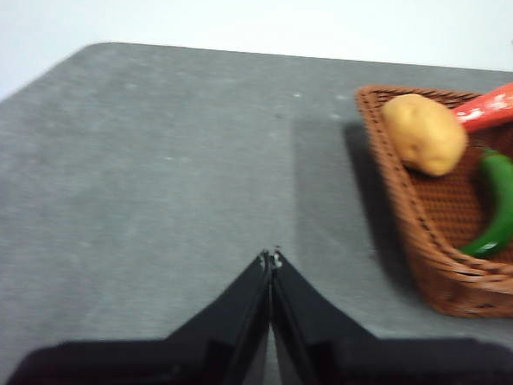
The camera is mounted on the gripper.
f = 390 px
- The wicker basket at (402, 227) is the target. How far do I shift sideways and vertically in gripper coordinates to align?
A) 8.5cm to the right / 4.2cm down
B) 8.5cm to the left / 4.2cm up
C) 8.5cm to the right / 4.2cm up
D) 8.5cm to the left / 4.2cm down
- A) 8.5cm to the right / 4.2cm down
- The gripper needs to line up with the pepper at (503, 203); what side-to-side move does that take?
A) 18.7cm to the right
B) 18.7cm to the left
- A) 18.7cm to the right
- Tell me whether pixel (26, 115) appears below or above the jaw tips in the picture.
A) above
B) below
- A) above
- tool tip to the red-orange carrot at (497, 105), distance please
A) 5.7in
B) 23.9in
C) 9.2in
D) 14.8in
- D) 14.8in
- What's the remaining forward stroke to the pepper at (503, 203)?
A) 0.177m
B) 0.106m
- A) 0.177m
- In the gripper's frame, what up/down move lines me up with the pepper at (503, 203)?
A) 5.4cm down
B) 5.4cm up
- A) 5.4cm down
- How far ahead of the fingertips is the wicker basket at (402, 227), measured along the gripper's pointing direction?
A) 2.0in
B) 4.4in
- B) 4.4in
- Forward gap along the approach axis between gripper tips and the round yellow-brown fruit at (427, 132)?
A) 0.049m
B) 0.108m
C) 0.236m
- C) 0.236m
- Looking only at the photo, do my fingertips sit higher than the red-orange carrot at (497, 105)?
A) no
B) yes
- A) no
